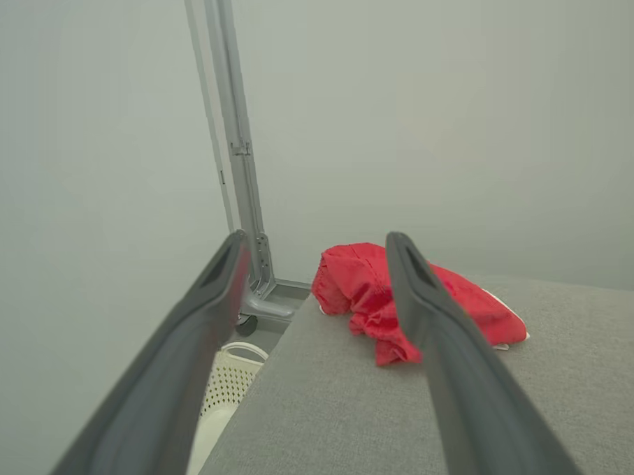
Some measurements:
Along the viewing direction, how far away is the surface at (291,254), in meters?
about 0.983 m
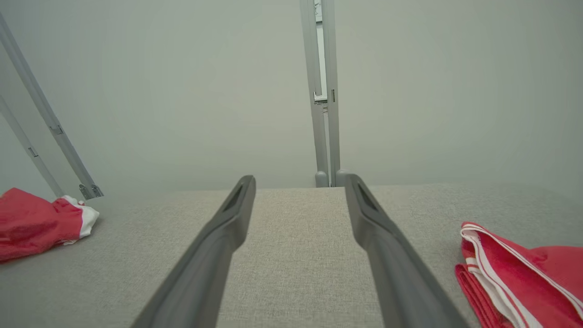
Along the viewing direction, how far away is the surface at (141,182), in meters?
about 0.891 m
